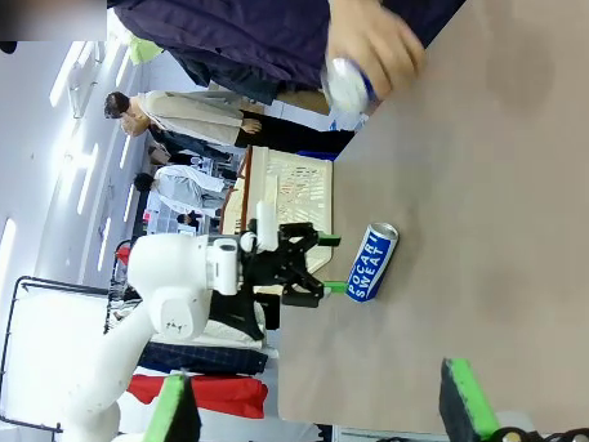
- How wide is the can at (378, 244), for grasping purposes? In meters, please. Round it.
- I'd say 0.05m.
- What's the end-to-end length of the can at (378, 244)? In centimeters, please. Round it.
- Around 14cm long.
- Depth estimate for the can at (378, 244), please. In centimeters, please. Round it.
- The camera is 74cm from the can at (378, 244).
